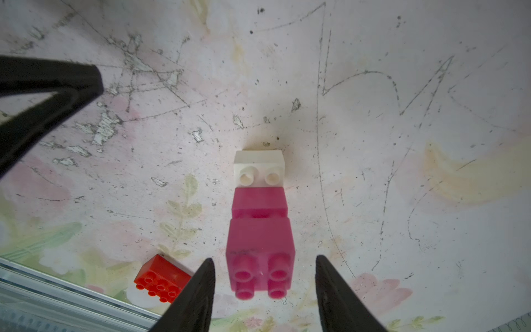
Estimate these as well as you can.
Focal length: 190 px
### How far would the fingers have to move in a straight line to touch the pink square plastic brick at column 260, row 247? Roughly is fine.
about 0.02 meters

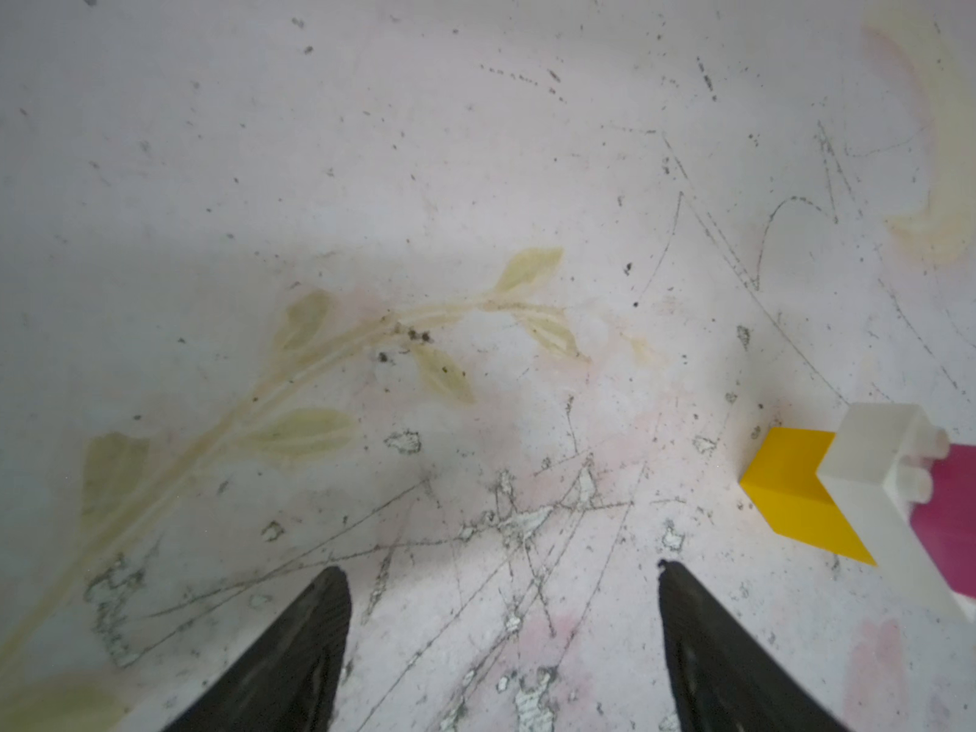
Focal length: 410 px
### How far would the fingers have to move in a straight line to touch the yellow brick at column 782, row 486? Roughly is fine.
about 0.12 meters

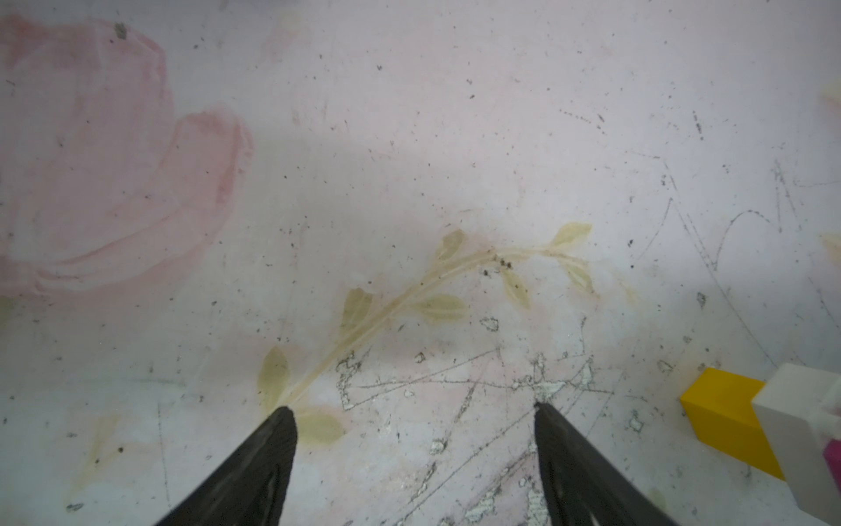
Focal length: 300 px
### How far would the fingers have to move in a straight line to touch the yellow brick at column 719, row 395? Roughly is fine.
about 0.20 meters

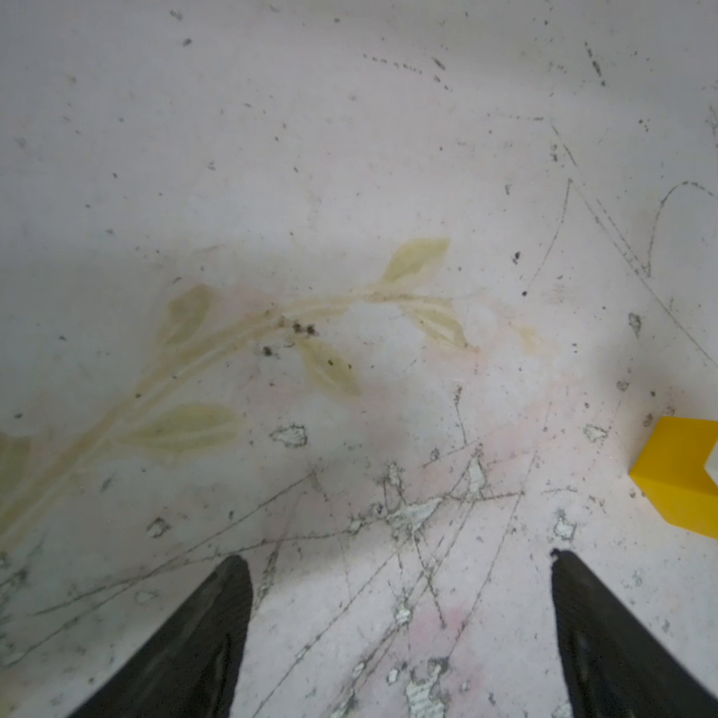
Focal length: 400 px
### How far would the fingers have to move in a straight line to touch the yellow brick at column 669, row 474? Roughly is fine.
about 0.12 meters

